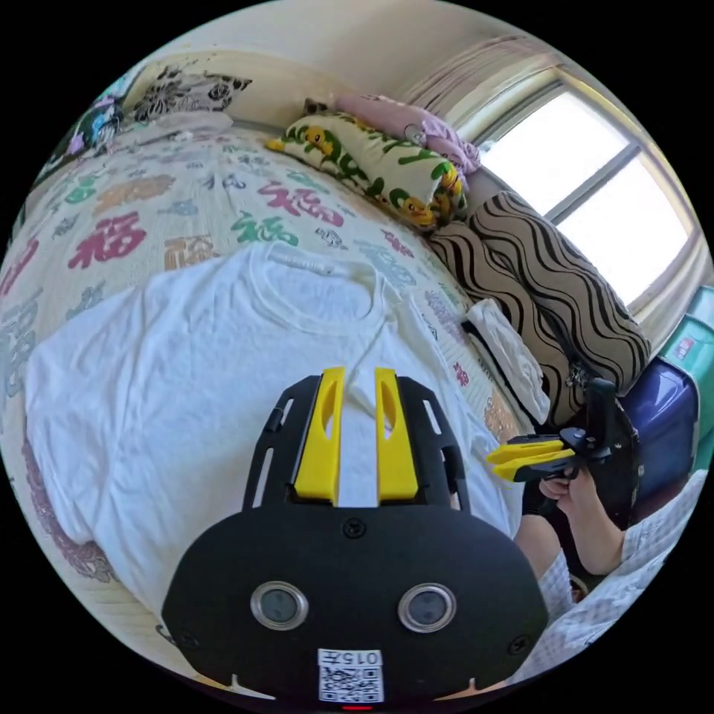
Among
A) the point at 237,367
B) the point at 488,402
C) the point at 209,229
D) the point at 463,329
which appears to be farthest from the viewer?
the point at 463,329

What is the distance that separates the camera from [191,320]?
152 millimetres

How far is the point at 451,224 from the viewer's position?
0.779m

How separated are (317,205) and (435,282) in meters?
0.385

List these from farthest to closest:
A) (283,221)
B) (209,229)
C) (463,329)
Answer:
(463,329), (283,221), (209,229)

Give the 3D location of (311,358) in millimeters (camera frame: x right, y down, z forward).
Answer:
(-49, -6, 204)

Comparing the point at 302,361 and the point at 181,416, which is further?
the point at 302,361

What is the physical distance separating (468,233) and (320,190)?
639 millimetres

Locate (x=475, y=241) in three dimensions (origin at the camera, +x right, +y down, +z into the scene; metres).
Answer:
(0.493, -0.525, 0.721)

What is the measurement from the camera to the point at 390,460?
0.070m

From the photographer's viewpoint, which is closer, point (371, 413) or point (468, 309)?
point (371, 413)

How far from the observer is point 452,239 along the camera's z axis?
761 mm

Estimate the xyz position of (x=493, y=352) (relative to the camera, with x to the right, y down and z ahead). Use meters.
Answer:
(0.335, -0.029, 0.463)

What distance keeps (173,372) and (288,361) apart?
104 millimetres

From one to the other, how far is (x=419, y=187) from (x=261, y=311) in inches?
30.43

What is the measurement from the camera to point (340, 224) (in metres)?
0.402

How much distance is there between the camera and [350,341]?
0.245m

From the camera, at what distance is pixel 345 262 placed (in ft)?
0.982

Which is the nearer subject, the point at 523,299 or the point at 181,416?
the point at 181,416

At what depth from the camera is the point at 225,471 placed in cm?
12.0

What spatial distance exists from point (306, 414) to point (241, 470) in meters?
0.092

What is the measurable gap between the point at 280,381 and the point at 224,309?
0.092m

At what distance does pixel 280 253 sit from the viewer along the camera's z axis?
9.61 inches
